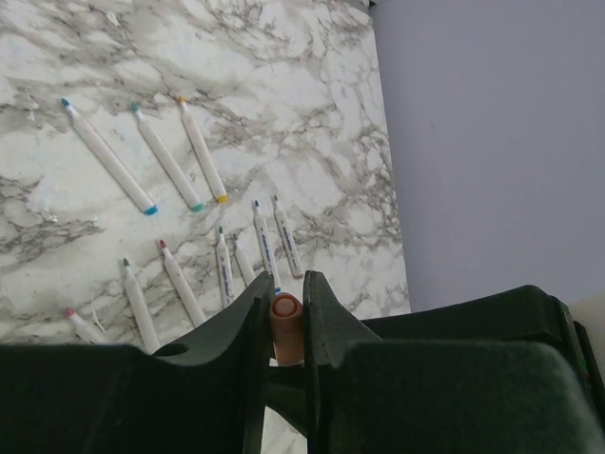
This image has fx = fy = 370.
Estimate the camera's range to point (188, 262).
Approx. 36.8 cm.

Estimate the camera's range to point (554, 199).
Approx. 60.2 cm.

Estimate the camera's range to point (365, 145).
Approx. 65.4 cm.

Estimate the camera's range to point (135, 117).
Approx. 33.7 cm.

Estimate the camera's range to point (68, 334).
Approx. 28.3 cm.

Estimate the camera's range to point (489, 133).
Approx. 65.1 cm.

